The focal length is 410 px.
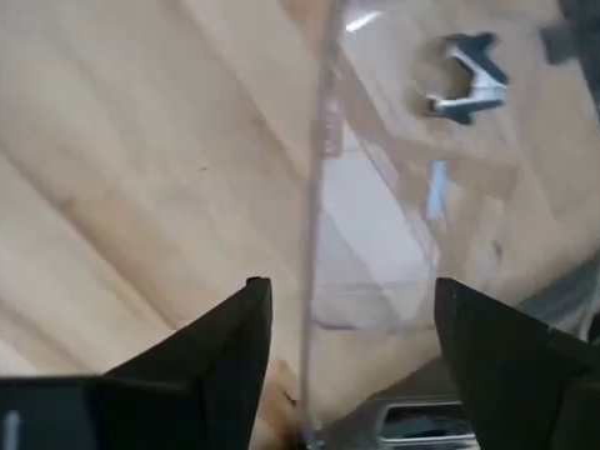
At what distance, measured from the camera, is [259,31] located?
9.52 inches

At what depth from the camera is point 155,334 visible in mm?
292

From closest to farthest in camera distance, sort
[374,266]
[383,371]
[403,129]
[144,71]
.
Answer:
[144,71] < [403,129] < [374,266] < [383,371]

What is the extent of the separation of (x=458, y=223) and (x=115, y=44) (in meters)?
0.25

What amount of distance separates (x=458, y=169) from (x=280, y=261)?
14.1 centimetres

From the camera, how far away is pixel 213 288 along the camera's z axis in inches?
11.27

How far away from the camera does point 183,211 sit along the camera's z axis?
0.881 ft

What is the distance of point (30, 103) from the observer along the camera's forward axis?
9.49 inches

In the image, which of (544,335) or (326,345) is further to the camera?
(326,345)

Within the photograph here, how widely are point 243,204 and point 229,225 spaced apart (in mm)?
17

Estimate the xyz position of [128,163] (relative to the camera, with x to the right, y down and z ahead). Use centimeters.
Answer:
(-10.6, -3.8, 25.6)

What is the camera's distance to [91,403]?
0.04 meters

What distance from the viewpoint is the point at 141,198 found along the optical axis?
0.26 meters

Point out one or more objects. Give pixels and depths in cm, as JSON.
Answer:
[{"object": "stapler remover", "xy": [485, 81], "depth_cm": 24.7}]

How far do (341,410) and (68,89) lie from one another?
300 millimetres

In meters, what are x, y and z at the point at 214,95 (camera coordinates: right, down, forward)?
(-0.052, -0.079, 0.250)

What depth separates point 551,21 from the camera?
0.840 ft

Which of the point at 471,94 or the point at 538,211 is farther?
the point at 538,211
